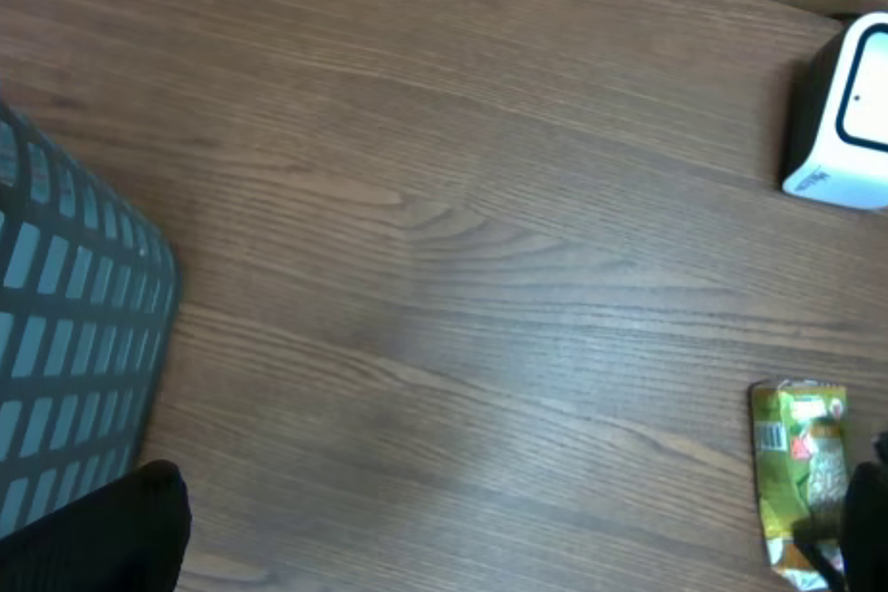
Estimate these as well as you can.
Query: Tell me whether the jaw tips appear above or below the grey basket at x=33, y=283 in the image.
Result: below
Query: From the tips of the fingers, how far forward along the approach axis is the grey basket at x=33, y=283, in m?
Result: about 0.155 m
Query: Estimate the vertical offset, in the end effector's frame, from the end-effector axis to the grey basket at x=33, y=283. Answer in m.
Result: down by 0.042 m
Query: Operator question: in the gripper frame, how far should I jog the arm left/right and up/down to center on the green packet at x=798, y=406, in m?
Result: right by 0.209 m / down by 0.206 m
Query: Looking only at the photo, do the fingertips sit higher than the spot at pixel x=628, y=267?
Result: no
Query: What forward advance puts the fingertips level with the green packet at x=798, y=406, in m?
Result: about 0.288 m
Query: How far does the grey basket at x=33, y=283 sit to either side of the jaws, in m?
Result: left by 0.193 m
